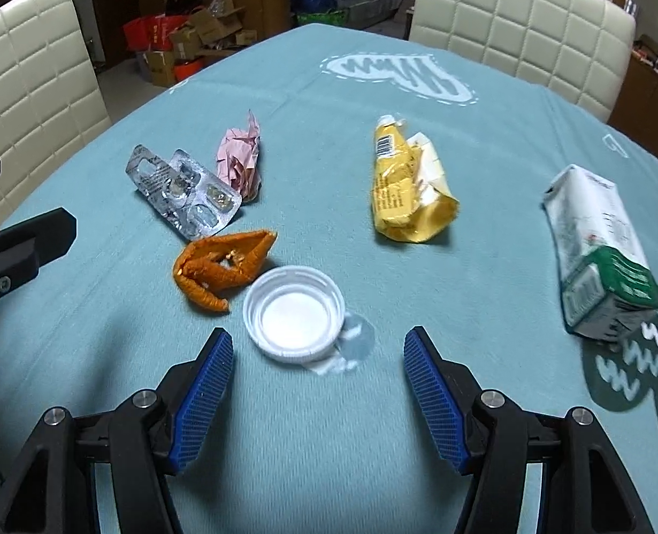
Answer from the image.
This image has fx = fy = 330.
<question>So how far away from us is the surface at <199, 108> in this picture? Roughly is fine. Say it as you would aloud.</question>
<answer>Twenty-four centimetres.</answer>
<question>What's the distance between the surface at <471, 264> and the surface at <102, 493>? Roughly is fine. Say it as you would aloud.</question>
<answer>Twenty centimetres.</answer>
<question>quick q: the surface at <440, 146> farther from cam than the surface at <102, 493>? Write 1 for yes and 0 for no.</question>
<answer>1</answer>
<question>How far away from the viewer does the surface at <180, 485> sit? Roughly is fine. Say it as you would aloud.</question>
<answer>Nine centimetres.</answer>
<question>Give me the depth of the surface at <471, 264>. Roughly is fine. Say it as you would aloud.</question>
<answer>Sixteen centimetres.</answer>
<question>Is the surface at <586, 295> more in the foreground than the surface at <380, 515>? Write 1 for yes and 0 for no.</question>
<answer>0</answer>
